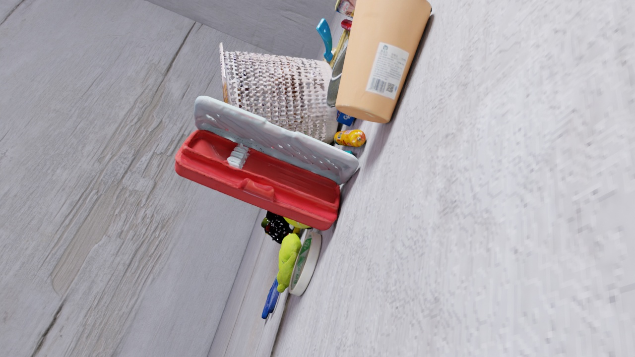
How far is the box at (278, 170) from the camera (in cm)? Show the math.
Endpoints: (183, 143), (339, 205)
Real span ~ 19.8 cm
Span in the image = sqrt((339 - 183)**2 + (205 - 143)**2) = 168 px
Focal length ~ 460 px
Depth = focal length * real span / span in the image = 460 * 19.8 / 168 = 54.2 cm
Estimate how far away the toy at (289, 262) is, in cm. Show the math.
Endpoints: (295, 233), (277, 290)
Real span ~ 9.2 cm
Span in the image = sqrt((295 - 277)**2 + (290 - 233)**2) = 60 px
Depth = focal length * real span / span in the image = 460 * 9.2 / 60 = 70.5 cm
